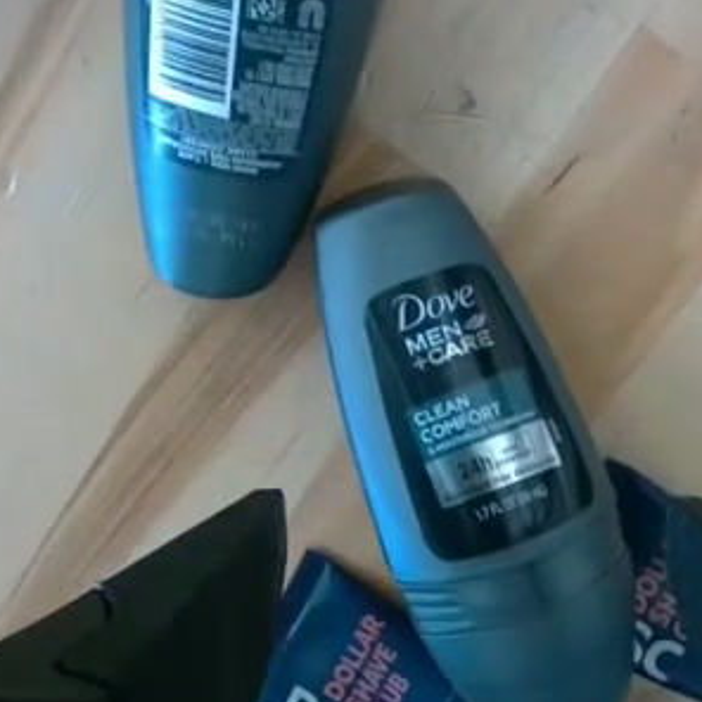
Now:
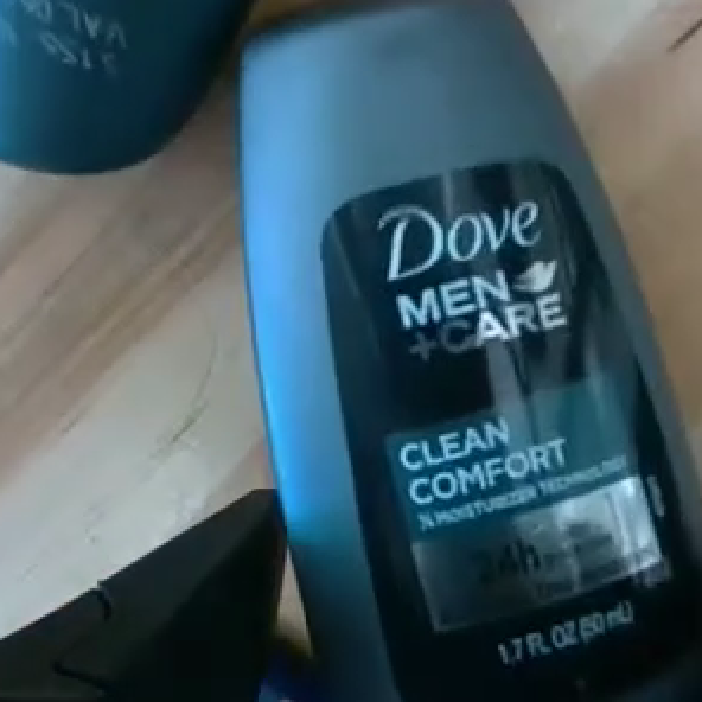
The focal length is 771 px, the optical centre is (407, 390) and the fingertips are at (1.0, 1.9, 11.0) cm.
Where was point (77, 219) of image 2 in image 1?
[224, 323]
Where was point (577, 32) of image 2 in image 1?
[493, 187]
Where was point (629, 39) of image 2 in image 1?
[523, 189]
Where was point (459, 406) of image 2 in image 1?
[441, 390]
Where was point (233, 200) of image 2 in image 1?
[313, 302]
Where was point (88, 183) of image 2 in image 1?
[232, 303]
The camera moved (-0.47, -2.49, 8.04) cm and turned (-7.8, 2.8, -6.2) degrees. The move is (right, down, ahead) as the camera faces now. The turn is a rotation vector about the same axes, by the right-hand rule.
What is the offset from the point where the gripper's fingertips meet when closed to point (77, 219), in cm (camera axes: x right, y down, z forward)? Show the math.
Same point in image 1: (224, 323)
Lens distortion: small
With the camera's turn undone = (224, 323) rotated by (7.8, -2.8, 6.2) degrees = (193, 192)
Disparity in x = 193 - 77 = 116 px
Pixels from centre = 193 - 407 = -214 px
Depth = (focal length · move right - pixels from centre · move ahead) / disparity = (771 · (-0.47) - (-214) · 8.04) / 116 = (-362.37 - (-1720.56)) / 116 = 1358.19 / 116 = 11.7 cm
Right of the camera = (x - centre x) · depth / focal length = (77 - 407) · 11.7 / 771 = -5.0 cm
Down from the camera = (y - centre y) · depth / focal length = (219 - 390) · 11.7 / 771 = -2.6 cm
Offset = (right, down, depth) - fingertips = (-5.0, -2.6, 11.7) - (1.0, 1.9, 11.0) = (-6.0, -4.5, 0.7) cm
Is that point where the fingertips would close? no
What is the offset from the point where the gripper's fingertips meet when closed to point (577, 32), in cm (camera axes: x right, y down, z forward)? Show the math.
Same point in image 1: (493, 187)
Lens distortion: small
With the camera's turn undone = (493, 187) rotated by (7.8, -2.8, 6.2) degrees = (486, 80)
Disparity in x = 486 - 577 = -91 px
Pixels from centre = 486 - 407 = 79 px
Depth = (focal length · move right - pixels from centre · move ahead) / disparity = (771 · (-0.47) - 79 · 8.04) / (-91) = (-362.37 - 635.16) / (-91) = -997.53 / (-91) = 11.0 cm
Right of the camera = (x - centre x) · depth / focal length = (577 - 407) · 11.0 / 771 = 2.4 cm
Down from the camera = (y - centre y) · depth / focal length = (32 - 390) · 11.0 / 771 = -5.1 cm
Offset = (right, down, depth) - fingertips = (2.4, -5.1, 11.0) - (1.0, 1.9, 11.0) = (1.4, -7.0, 0.0) cm
Is that point where the fingertips would close? no
